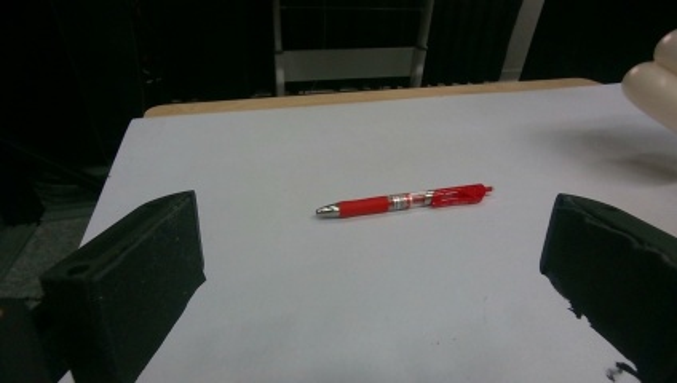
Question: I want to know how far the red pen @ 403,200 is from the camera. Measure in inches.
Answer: 10.5 inches

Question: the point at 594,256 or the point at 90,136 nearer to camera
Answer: the point at 594,256

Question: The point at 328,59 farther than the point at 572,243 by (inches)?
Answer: 67.8 inches

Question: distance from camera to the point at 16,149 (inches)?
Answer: 42.0 inches

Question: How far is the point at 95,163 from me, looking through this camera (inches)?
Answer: 51.3 inches

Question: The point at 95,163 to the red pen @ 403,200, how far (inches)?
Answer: 56.1 inches

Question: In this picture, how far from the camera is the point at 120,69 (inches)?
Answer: 45.8 inches

